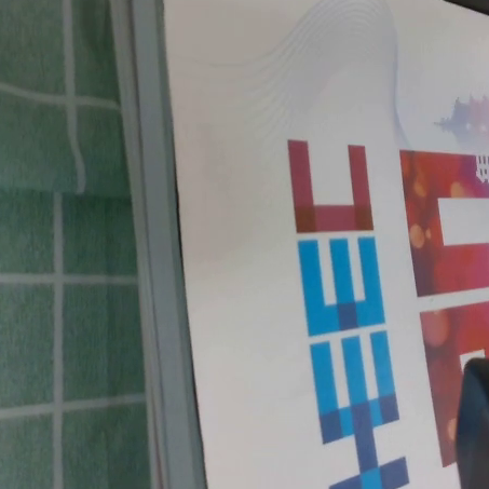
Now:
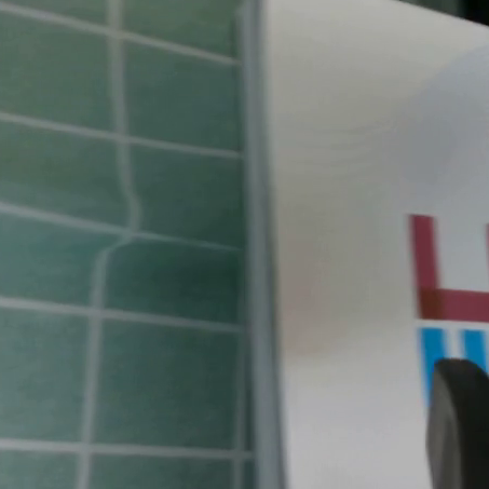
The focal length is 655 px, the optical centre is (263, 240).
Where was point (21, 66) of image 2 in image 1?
out of view
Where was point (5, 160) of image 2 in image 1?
out of view
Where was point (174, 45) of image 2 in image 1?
out of view
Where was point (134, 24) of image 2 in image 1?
out of view
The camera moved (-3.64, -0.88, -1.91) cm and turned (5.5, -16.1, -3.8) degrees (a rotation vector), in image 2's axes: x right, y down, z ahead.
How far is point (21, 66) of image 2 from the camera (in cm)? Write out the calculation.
Match in image 1: out of view, so can't triangulate
Estimated depth ≈ 21.9 cm
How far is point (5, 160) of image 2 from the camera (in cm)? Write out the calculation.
Match in image 1: out of view, so can't triangulate
Estimated depth ≈ 21.1 cm
